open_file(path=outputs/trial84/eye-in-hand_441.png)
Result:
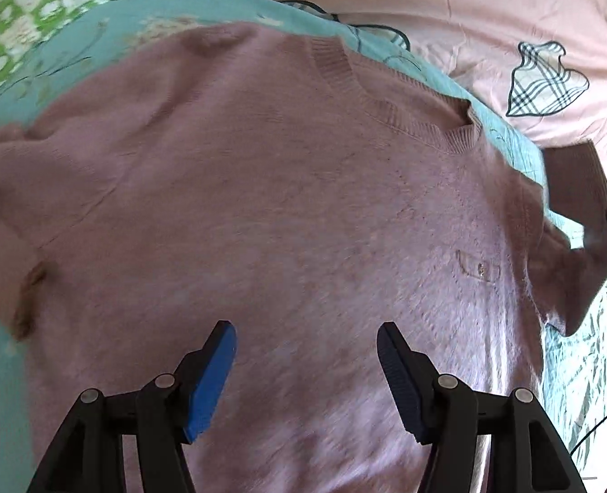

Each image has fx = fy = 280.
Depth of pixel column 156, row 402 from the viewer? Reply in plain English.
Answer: 61 mm.
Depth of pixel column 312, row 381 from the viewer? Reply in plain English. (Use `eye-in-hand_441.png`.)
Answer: Looks like 133 mm.
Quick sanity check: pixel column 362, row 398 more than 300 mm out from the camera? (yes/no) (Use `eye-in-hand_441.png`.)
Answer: No.
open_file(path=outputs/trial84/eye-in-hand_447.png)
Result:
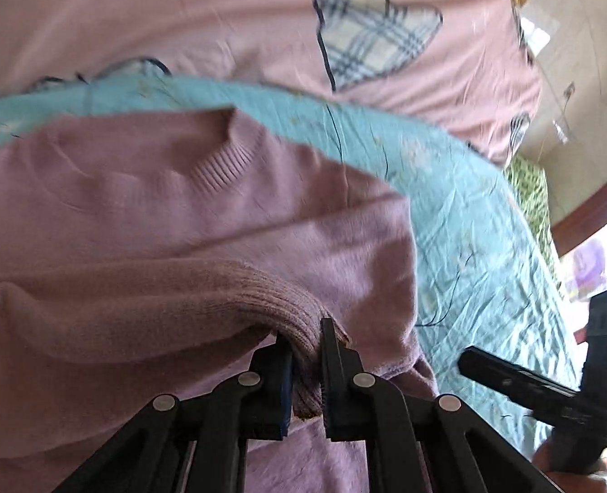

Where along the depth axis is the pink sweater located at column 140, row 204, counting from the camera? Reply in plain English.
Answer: Approximately 172 mm.
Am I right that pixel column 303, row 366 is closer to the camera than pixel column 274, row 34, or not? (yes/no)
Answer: Yes.
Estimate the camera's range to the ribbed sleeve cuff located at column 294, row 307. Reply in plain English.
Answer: Close to 106 mm.
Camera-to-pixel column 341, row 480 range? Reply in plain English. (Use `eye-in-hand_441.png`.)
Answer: Close to 123 mm.
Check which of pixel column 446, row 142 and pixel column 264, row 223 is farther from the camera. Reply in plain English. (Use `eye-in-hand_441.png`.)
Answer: Farther: pixel column 446, row 142
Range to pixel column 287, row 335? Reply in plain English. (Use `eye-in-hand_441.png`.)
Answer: Maybe 137 mm.
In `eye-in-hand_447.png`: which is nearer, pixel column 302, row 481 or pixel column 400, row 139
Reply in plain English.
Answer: Pixel column 302, row 481 sits closer.
